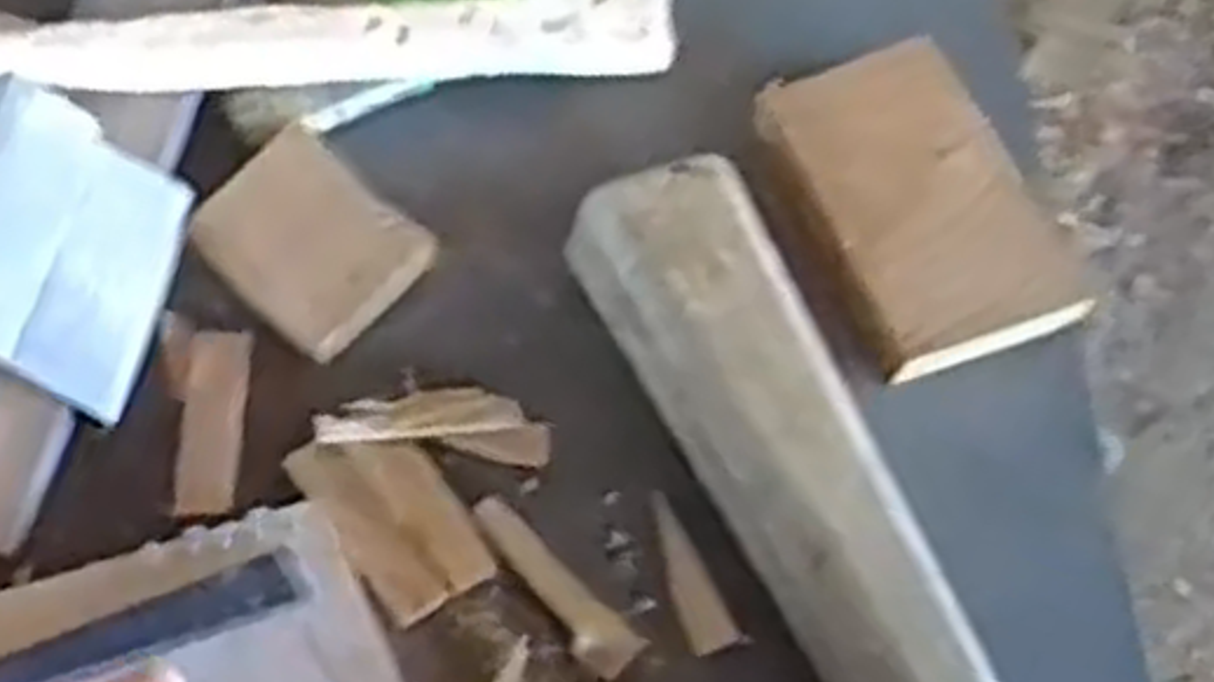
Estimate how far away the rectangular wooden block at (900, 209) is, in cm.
56.9
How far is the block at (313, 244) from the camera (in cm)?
56.8
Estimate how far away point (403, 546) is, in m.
0.524
